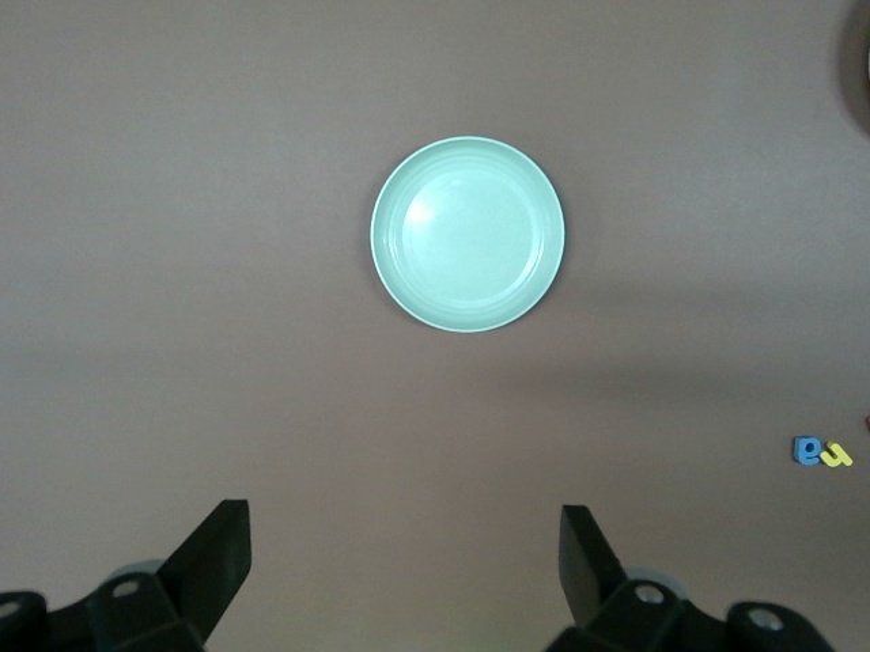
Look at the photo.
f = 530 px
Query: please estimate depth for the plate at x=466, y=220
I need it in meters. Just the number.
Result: 0.560
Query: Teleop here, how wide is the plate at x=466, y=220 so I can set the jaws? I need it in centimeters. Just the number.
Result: 19.8
